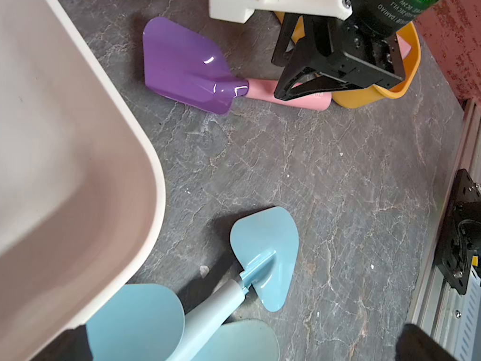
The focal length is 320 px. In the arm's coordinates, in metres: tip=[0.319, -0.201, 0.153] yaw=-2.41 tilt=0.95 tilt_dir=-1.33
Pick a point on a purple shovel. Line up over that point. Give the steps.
Purple shovel: at (188, 74)
Spot straight below the gripper: (127, 309)
Gap right in the picture ≈ 0.035 m
Gap up in the picture ≈ 0.172 m
Picture right, in the arm's axes = (cos(yaw), sin(yaw)) = (cos(-2.41), sin(-2.41)) = (-0.744, -0.668)
Picture up, in the arm's axes = (-sin(yaw), cos(yaw)) = (0.668, -0.744)
Move = gap right × picture right + gap up × picture up = 0.035 × (-0.744, -0.668) + 0.172 × (0.668, -0.744) = (0.089, -0.151) m
Goal = tip + move = (0.319, -0.201) + (0.089, -0.151) = (0.408, -0.352) m
Distance to move = √(0.089² + (-0.151)²) = 0.175 m
Lined up before moving (within 0.02 m)? 0.175 ≥ 0.02, so no
